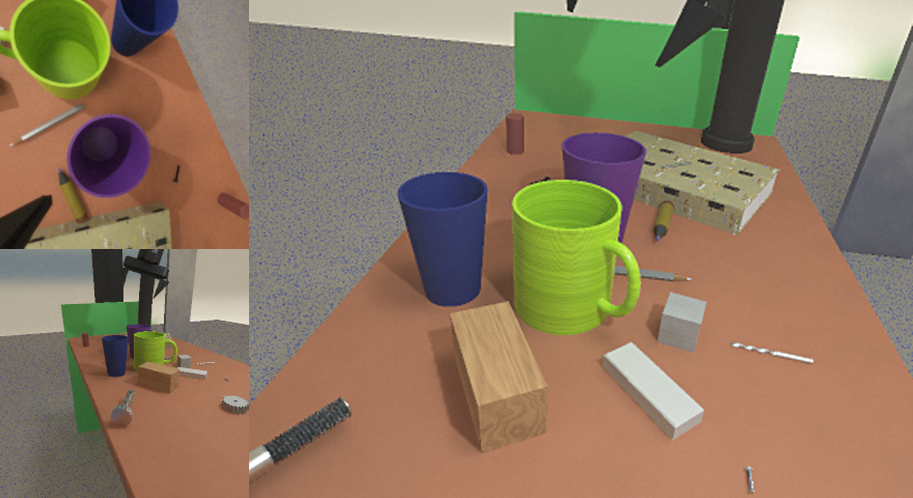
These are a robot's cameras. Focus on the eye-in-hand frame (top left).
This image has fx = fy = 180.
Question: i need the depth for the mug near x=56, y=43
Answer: 282 mm

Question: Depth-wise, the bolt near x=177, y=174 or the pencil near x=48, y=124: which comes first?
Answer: the pencil

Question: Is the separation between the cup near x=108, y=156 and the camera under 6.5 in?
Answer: no

